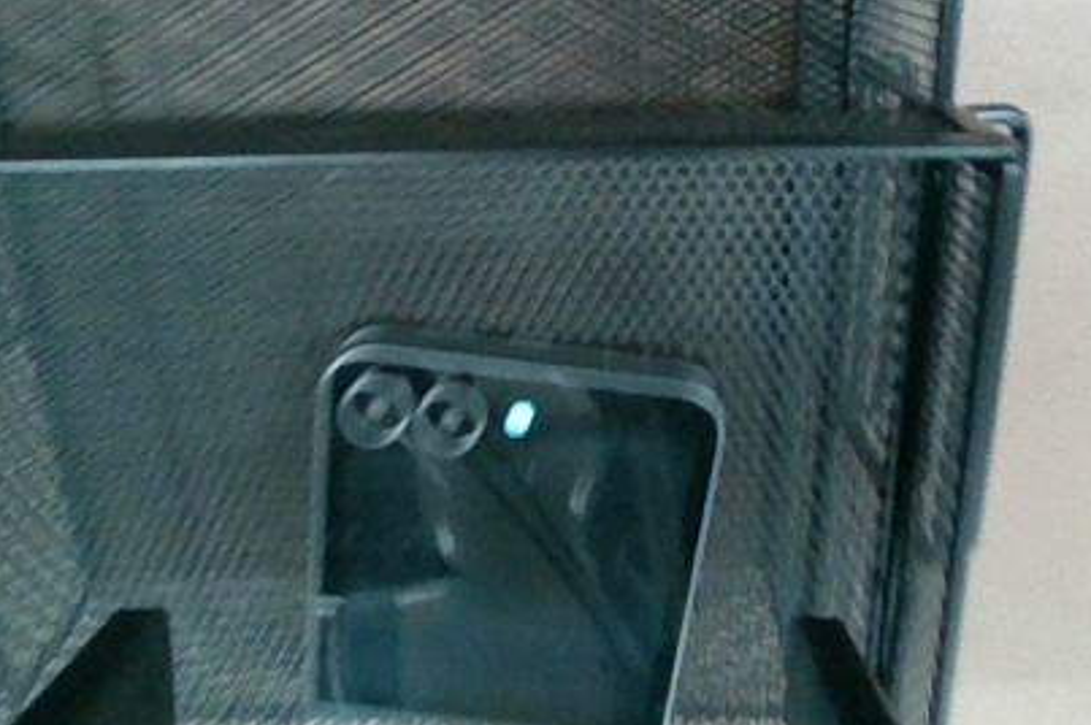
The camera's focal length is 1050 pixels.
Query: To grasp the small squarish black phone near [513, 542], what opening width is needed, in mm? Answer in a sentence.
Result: To grasp the small squarish black phone near [513, 542], the gripper must open about 72 mm.
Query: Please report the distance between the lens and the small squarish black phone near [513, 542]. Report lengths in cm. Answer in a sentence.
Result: The camera sees the small squarish black phone near [513, 542] at a depth of 19.3 cm.
